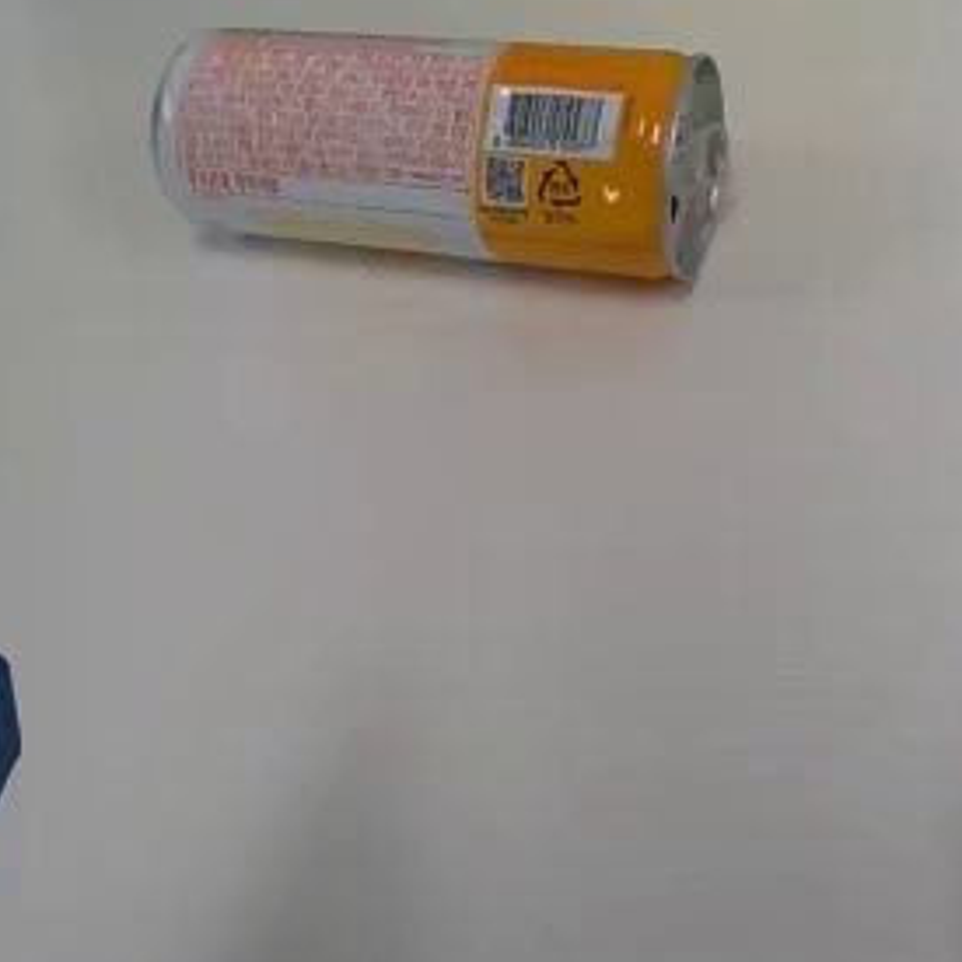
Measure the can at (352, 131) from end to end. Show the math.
True span: about 13.9 cm
Edge pixels: (154, 109), (721, 172)
Apparent span = sqrt((721 - 154)^2 + (172 - 109)^2) = 570 px
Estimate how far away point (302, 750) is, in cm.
24.5
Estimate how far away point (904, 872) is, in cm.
21.3
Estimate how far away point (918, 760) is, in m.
0.227
